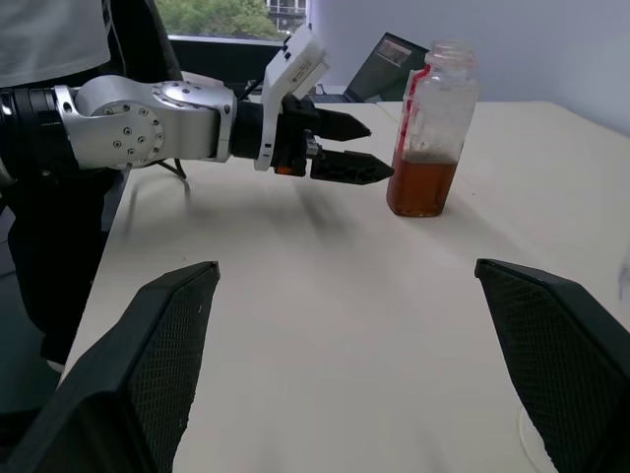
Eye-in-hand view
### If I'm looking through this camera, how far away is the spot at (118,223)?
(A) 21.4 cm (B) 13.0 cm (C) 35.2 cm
(C) 35.2 cm

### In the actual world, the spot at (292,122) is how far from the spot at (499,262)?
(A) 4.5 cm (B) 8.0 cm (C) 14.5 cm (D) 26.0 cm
(D) 26.0 cm

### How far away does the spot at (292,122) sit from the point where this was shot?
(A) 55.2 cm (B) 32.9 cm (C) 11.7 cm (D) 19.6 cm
(B) 32.9 cm

